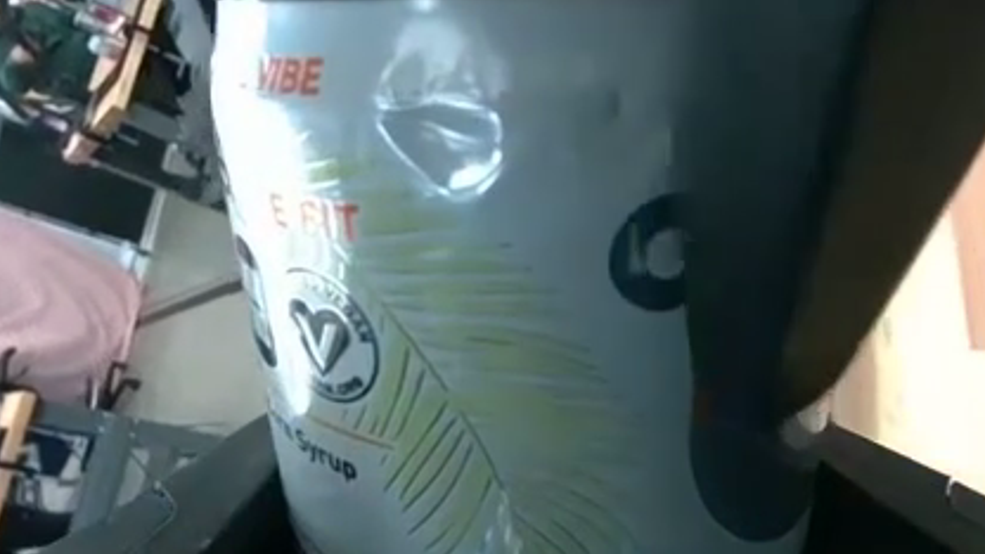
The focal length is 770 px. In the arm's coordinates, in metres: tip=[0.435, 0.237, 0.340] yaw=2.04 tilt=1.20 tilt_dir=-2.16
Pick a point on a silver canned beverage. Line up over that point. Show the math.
Silver canned beverage: at (481, 337)
Where the gripper would land: right of the picture
Error right in the picture ≈ 0.033 m, after correcting for the viewing angle (in raw pixels, the point is left of the landing spot)
Error up in the picture ≈ -0.014 m
Picture right, in the arm's axes = (cos(yaw), sin(yaw)) = (cos(2.04), sin(2.04)) = (-0.452, 0.892)
Picture up, in the arm's axes = (-sin(yaw), cos(yaw)) = (-0.892, -0.452)
Move = error right × picture right + error up × picture up = 0.033 × (-0.452, 0.892) + (-0.014) × (-0.892, -0.452) = (-0.002, 0.036) m
Goal = tip + move = (0.435, 0.237) + (-0.002, 0.036) = (0.433, 0.273) m
Length of the move = √((-0.002)² + 0.036²) = 0.036 m
Lined up before moving (within 0.02 m)? 0.036 ≥ 0.02, so no
